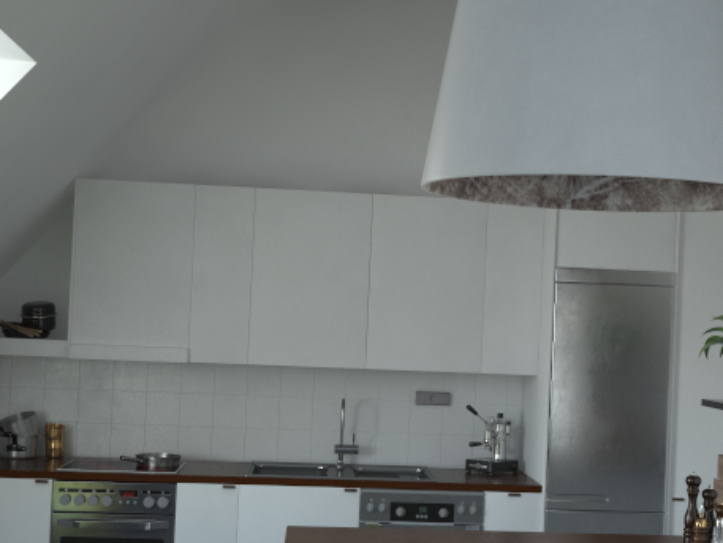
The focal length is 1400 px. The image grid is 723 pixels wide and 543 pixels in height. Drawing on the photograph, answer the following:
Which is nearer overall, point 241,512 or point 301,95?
point 241,512

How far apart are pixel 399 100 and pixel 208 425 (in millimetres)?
2055

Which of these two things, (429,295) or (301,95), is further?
(301,95)

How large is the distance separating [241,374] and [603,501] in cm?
209

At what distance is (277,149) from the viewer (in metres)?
7.74

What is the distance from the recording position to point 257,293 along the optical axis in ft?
23.8

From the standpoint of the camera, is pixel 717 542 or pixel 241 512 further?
pixel 241 512

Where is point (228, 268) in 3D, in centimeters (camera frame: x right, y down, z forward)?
(-67, -1, 724)

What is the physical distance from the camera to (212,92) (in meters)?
7.74

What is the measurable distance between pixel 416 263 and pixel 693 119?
494 centimetres

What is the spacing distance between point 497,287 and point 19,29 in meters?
3.21

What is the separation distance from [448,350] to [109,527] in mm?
1893

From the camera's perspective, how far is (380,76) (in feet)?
25.5

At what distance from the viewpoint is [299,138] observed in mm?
7744

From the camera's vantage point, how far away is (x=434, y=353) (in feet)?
23.8

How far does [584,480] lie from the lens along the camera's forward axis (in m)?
6.94

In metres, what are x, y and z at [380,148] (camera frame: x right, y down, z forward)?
(0.11, -0.68, 7.75)

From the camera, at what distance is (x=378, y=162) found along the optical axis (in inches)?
305

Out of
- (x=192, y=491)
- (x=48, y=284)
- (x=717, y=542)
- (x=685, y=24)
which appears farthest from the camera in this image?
(x=48, y=284)

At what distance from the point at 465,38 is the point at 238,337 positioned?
189 inches

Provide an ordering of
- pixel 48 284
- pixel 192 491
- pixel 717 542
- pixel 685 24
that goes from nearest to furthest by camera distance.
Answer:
pixel 685 24, pixel 717 542, pixel 192 491, pixel 48 284

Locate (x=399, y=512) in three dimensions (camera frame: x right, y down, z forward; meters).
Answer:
(0.19, 1.19, 6.91)

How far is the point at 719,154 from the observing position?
7.73 feet
